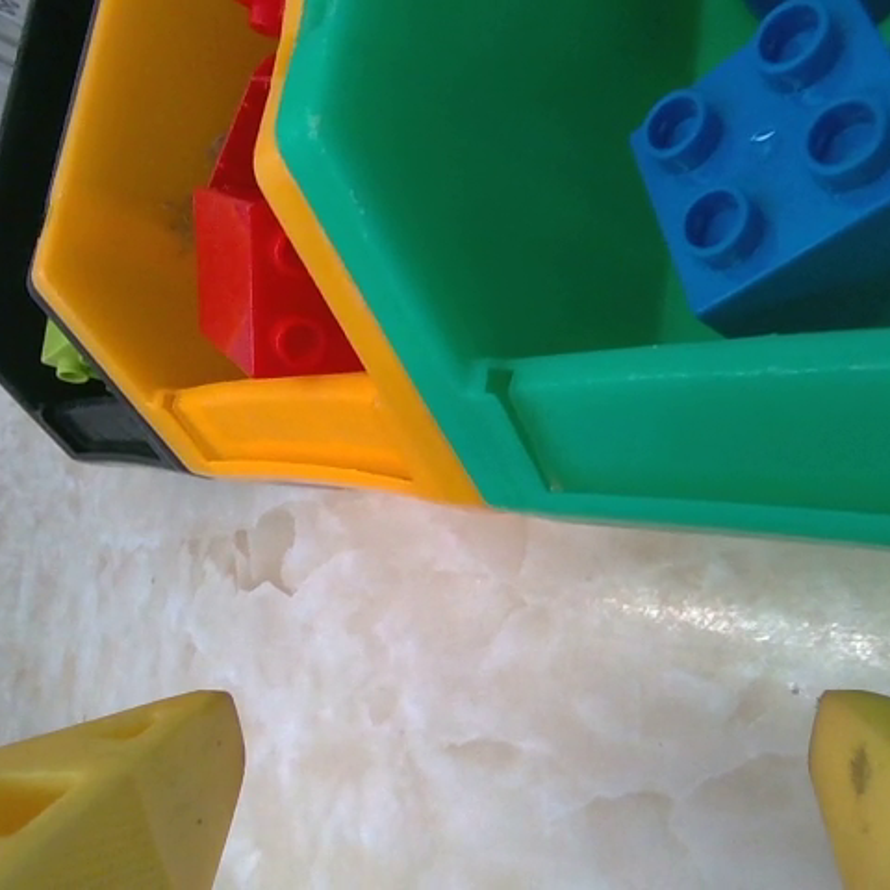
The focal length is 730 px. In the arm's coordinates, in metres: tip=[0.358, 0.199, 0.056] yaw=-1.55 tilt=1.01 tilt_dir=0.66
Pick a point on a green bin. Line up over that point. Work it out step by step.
Green bin: pixel (764, 425)
Where the gripper would land: (701, 715)
Error right in the picture ≈ 0.037 m
Error up in the picture ≈ 0.032 m
Picture right, in the arm's axes = (cos(yaw), sin(yaw)) = (cos(-1.55), sin(-1.55)) = (0.021, -1.000)
Picture up, in the arm's axes = (-sin(yaw), cos(yaw)) = (1.000, 0.021)
Move = error right × picture right + error up × picture up = 0.037 × (0.021, -1.000) + 0.032 × (1.000, 0.021) = (0.033, -0.036) m
New position = tip + move = (0.358, 0.199) + (0.033, -0.036) = (0.391, 0.163) m
Distance to move = √(0.033² + (-0.036)²) = 0.049 m
Already lined up (within 0.02 m)? 0.049 ≥ 0.02, so no
